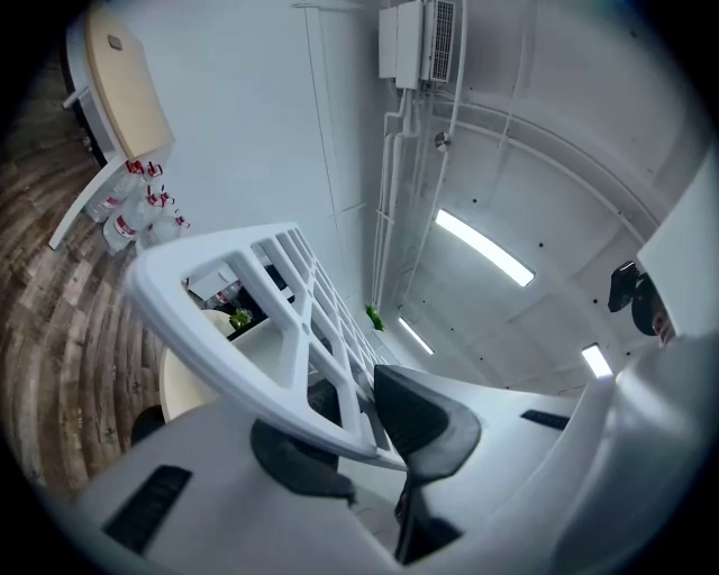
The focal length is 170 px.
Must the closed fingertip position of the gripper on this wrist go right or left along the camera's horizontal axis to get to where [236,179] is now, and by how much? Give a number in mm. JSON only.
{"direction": "left", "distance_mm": 1243}

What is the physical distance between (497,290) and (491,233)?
3.299 feet

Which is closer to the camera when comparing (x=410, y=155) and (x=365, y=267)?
(x=410, y=155)

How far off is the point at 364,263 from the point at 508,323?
296.7 centimetres

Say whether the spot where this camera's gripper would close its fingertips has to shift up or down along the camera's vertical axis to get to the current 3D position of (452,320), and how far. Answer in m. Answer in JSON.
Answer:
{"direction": "down", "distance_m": 0.755}

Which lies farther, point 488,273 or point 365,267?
point 365,267

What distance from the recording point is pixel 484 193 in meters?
1.873

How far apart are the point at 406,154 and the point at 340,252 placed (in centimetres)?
184.8

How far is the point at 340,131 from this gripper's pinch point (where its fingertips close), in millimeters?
2241

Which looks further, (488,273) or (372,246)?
(372,246)

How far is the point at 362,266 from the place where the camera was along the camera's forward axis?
3.554m

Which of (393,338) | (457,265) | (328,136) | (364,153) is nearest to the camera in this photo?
(328,136)

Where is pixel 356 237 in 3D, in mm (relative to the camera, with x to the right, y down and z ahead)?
(-51, -855, 2853)

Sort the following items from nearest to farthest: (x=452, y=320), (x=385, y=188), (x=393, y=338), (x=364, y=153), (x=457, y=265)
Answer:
(x=364, y=153) < (x=385, y=188) < (x=457, y=265) < (x=452, y=320) < (x=393, y=338)

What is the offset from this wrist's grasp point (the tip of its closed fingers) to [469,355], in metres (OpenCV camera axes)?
(2.635, 1.607, 3.414)

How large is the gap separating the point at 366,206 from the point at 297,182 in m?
1.110

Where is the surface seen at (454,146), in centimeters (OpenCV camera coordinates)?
(118.4, -176.0, 159.2)

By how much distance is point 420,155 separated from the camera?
1.694 meters

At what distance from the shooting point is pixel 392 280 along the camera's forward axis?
3.713 m

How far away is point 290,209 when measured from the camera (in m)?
1.903

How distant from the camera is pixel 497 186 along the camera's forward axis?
1662mm

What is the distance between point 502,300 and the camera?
2.357 meters

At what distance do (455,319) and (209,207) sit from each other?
184.89 inches

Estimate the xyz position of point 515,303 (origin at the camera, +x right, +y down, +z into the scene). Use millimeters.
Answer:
(2487, 270, 2148)

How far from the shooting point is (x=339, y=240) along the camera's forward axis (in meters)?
2.720

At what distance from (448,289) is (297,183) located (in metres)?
3.457

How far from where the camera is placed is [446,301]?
3705mm
